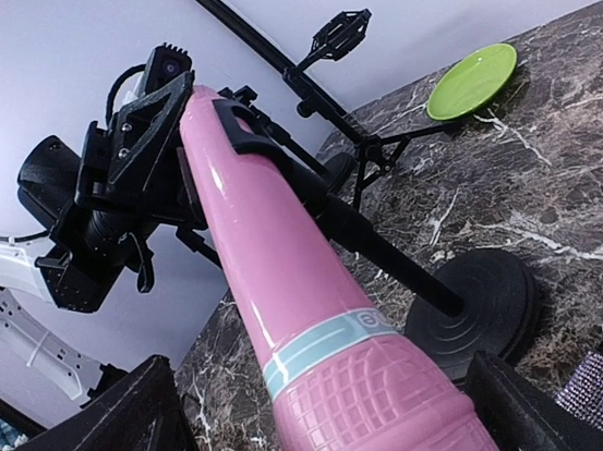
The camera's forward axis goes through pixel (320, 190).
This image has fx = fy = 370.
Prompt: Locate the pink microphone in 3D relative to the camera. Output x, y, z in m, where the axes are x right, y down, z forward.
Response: [0.006, 0.040, 0.070]

